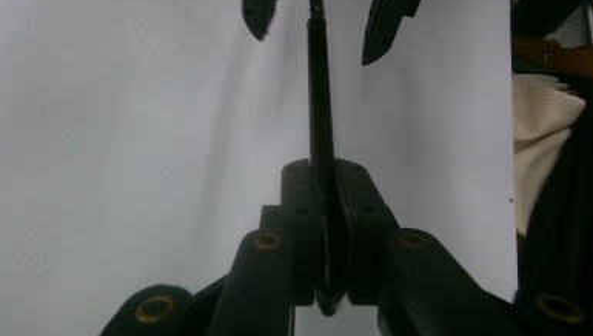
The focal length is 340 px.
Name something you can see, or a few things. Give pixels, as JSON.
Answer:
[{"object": "pen", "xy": [318, 97]}]

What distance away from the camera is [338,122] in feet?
0.587

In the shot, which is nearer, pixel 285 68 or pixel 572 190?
pixel 285 68

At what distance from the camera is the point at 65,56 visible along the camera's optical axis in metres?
0.170

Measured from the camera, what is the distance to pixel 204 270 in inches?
5.92

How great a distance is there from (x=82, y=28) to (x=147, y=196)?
0.101 m

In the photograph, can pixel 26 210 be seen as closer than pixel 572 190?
Yes

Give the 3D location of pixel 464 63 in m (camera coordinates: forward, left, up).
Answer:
(0.200, -0.100, 0.062)

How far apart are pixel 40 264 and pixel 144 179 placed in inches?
2.18

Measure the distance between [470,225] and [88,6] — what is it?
0.771 ft

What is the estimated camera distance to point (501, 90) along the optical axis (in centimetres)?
19.7

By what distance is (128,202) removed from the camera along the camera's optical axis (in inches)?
6.07

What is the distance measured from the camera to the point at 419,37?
20.1 centimetres

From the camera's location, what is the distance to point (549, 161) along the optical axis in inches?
10.30

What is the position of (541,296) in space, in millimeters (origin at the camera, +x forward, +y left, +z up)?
(59, -43, -22)

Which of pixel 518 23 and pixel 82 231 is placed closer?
pixel 82 231

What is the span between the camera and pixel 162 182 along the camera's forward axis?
0.521 feet

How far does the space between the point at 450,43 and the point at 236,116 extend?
136mm
